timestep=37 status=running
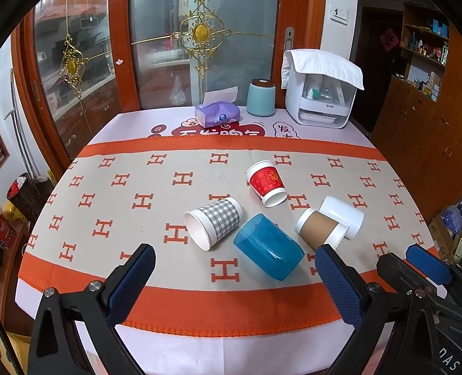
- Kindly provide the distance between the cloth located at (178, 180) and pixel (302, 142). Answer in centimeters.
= 40.4
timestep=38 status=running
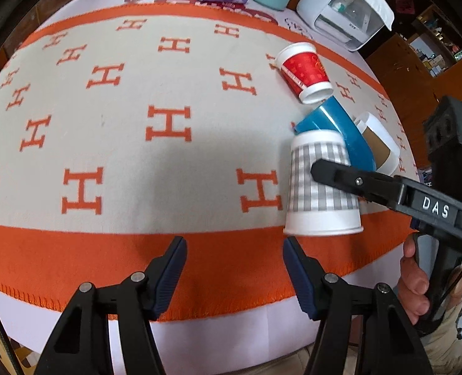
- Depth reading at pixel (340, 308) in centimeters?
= 5.0
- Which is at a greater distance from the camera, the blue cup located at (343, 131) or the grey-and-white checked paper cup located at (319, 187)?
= blue cup
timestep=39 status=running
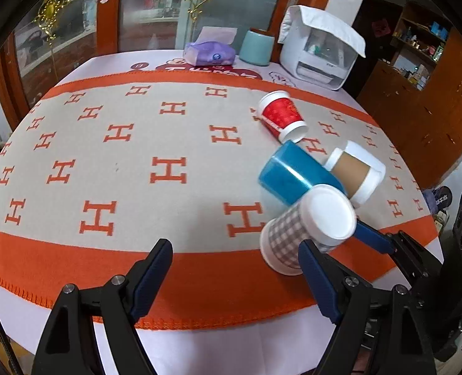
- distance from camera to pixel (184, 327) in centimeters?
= 13.5
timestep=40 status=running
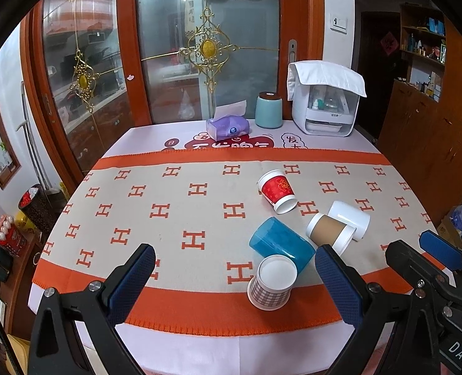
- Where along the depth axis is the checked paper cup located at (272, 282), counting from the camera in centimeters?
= 21.7
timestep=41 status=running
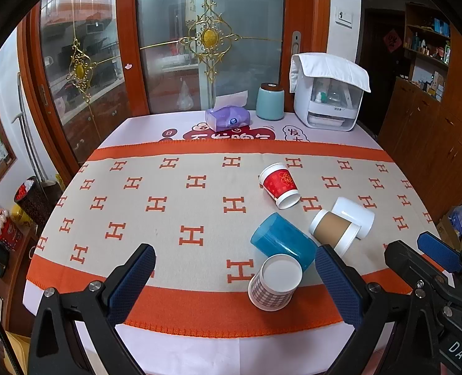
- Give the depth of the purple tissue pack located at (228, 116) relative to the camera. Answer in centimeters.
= 61.2
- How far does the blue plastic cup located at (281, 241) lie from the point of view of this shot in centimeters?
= 27.4
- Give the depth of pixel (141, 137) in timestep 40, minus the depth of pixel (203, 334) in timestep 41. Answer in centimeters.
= 50.9
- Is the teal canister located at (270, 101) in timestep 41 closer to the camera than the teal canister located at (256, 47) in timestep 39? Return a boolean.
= False
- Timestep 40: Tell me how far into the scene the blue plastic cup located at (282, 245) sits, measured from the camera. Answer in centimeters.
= 28.6
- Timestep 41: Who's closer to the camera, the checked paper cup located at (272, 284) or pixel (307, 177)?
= checked paper cup located at (272, 284)
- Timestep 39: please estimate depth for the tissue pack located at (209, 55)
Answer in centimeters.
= 44.9
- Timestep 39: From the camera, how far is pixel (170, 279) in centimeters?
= 16.0
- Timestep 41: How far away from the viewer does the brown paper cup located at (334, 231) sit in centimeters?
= 28.5
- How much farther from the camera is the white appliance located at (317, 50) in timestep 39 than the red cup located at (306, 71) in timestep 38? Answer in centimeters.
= 27.3
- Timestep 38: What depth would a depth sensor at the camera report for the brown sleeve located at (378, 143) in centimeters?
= 20.0
